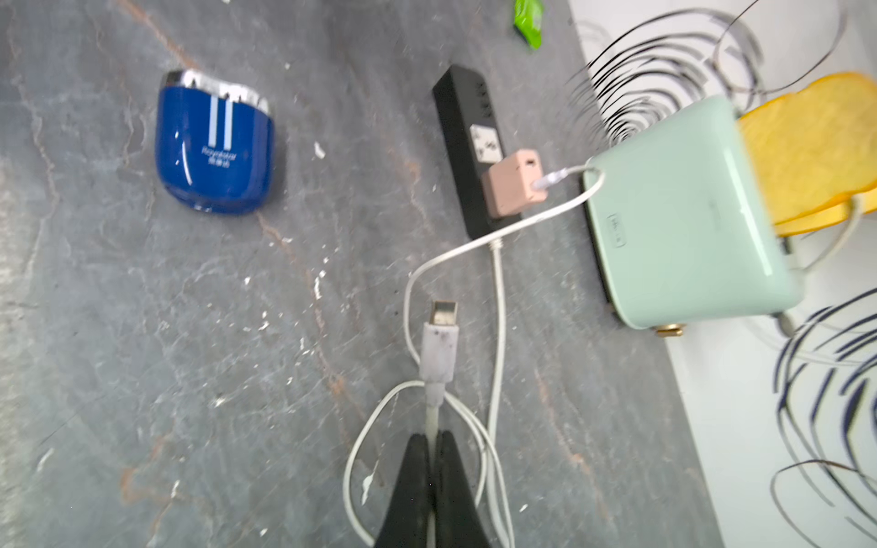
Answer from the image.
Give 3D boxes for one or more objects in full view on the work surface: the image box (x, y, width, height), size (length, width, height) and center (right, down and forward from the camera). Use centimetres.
blue electric shaver: [155, 69, 119, 145]; [6.7, 5.3, 3.3]; [-12.8, -6.4, 17.4] cm

